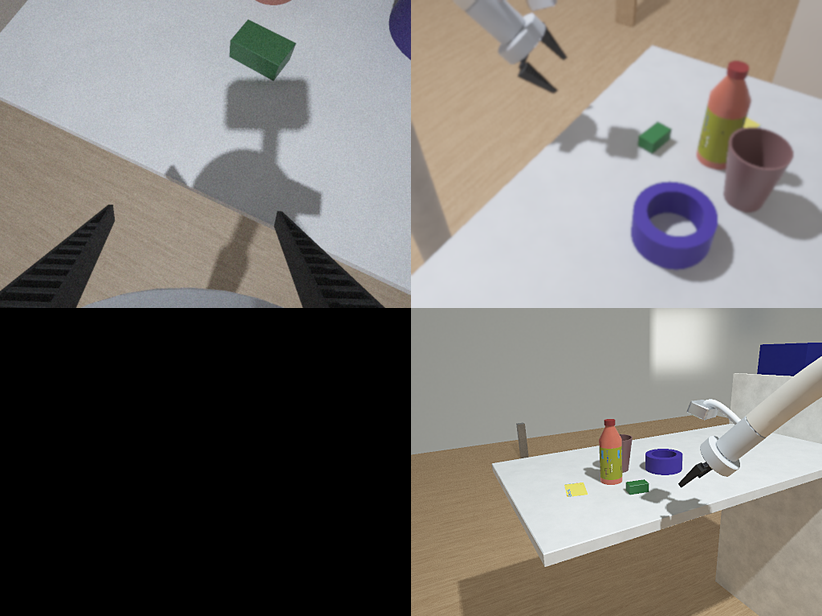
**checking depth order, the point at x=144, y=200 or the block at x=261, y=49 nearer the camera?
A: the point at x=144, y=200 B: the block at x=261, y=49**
B

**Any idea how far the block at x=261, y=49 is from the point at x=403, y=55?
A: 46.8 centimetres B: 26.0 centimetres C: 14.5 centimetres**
C

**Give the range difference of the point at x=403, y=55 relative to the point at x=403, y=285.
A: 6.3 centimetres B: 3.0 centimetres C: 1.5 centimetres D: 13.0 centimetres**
A

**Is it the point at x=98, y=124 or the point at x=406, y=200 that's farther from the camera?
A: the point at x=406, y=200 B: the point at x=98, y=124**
B

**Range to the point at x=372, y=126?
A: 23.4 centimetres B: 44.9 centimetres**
A

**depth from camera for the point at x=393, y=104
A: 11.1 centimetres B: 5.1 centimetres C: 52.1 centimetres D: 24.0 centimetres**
D

